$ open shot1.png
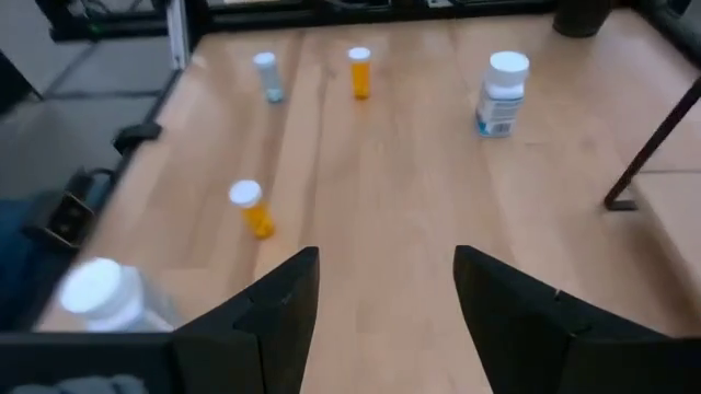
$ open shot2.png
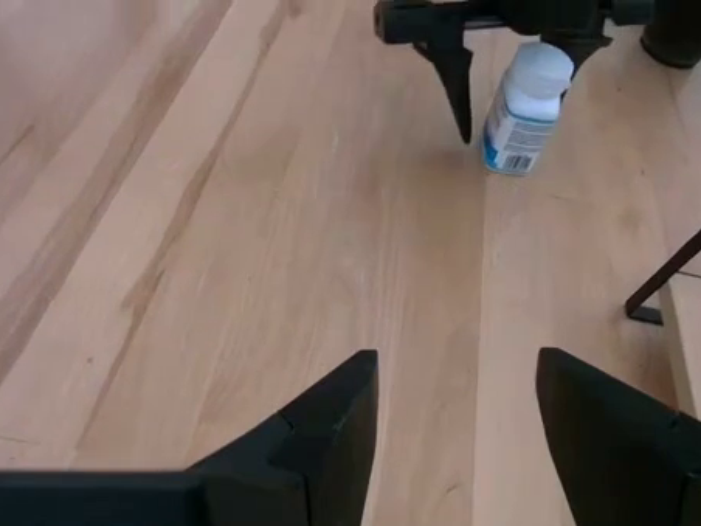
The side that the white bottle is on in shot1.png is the right.
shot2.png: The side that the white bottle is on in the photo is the right.
